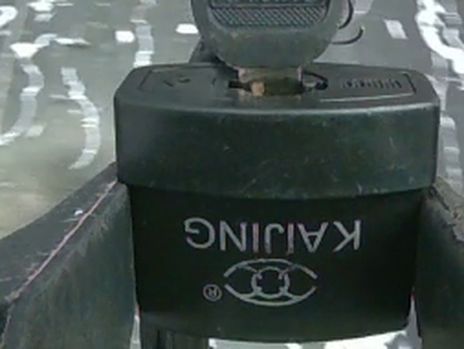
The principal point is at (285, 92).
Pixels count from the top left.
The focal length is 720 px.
so where's the black padlock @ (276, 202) relative to the camera? x, y, z please, in millimeters, axes x right, y down, z forward.
(-2, 19, 122)
